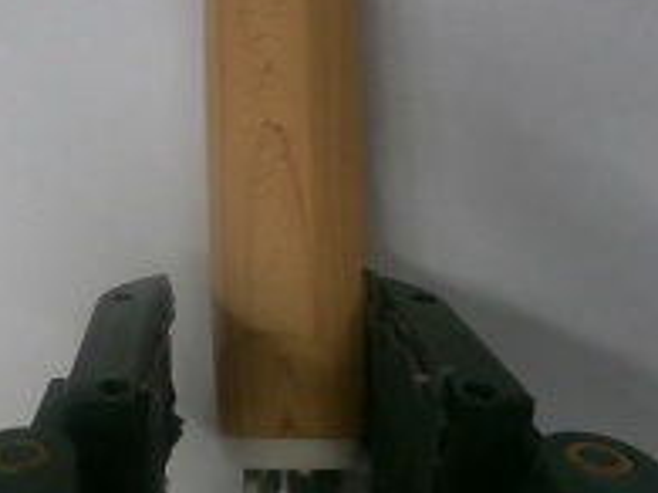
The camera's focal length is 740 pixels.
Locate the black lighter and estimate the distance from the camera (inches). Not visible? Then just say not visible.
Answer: not visible
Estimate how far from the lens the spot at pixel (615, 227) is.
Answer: In this image, the depth of the spot at pixel (615, 227) is roughly 4.6 inches.
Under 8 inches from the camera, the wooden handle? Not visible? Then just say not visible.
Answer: yes
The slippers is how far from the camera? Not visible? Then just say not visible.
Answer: not visible
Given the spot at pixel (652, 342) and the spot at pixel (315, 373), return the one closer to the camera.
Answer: The nearer to the camera, of the spot at pixel (652, 342) and the spot at pixel (315, 373), is the spot at pixel (315, 373).
